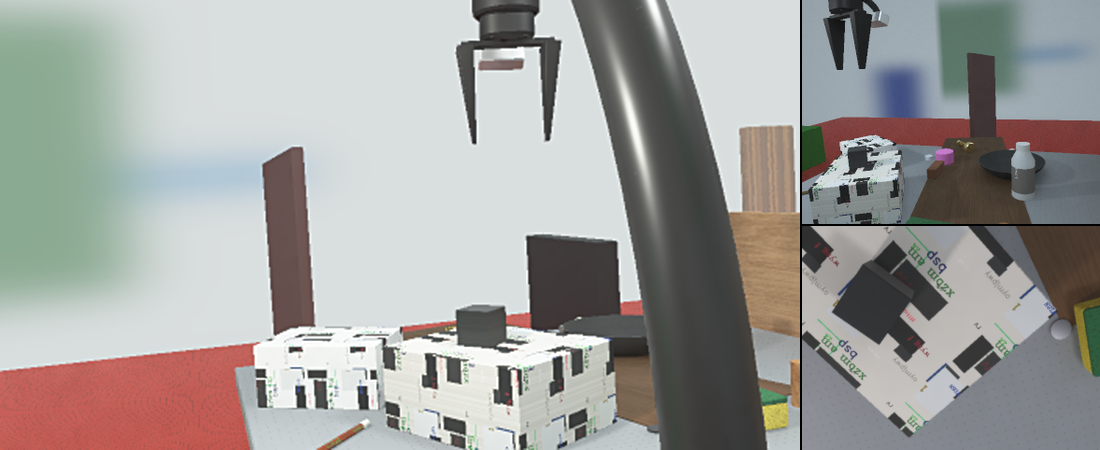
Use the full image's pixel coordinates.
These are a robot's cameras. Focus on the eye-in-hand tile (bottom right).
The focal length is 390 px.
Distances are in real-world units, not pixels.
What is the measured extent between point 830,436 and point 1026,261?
285 mm

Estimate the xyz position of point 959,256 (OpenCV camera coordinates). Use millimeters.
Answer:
(6, -60, 302)

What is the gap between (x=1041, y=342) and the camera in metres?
0.419

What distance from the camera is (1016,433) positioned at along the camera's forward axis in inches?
17.56

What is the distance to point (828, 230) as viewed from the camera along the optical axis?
11.53 inches

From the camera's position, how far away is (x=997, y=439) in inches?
17.60

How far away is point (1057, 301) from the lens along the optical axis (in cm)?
40.7

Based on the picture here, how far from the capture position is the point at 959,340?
0.319 meters

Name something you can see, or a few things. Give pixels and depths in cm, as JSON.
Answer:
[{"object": "cube", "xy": [873, 301], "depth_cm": 26.8}, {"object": "box", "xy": [920, 251], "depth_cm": 30.0}, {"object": "coin", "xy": [1060, 329], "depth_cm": 41.2}]

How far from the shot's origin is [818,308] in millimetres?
307

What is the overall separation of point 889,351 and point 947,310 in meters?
0.058

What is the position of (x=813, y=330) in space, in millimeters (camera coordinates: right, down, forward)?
(-111, -6, 312)

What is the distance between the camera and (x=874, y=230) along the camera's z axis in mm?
295
